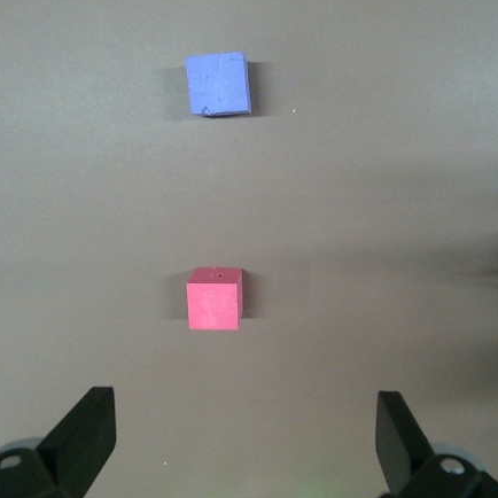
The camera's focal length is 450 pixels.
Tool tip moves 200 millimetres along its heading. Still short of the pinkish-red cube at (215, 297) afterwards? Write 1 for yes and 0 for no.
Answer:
1
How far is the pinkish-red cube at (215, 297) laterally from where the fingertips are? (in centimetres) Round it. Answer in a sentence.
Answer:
The horizontal offset in the image from the tool tip to the pinkish-red cube at (215, 297) is 6 centimetres left.
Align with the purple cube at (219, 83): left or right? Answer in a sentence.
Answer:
The side of the gripper that the purple cube at (219, 83) is on is the left.
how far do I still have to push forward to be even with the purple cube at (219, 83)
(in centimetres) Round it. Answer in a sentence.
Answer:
The approach-axis offset between the TCP and the purple cube at (219, 83) is 32 centimetres.
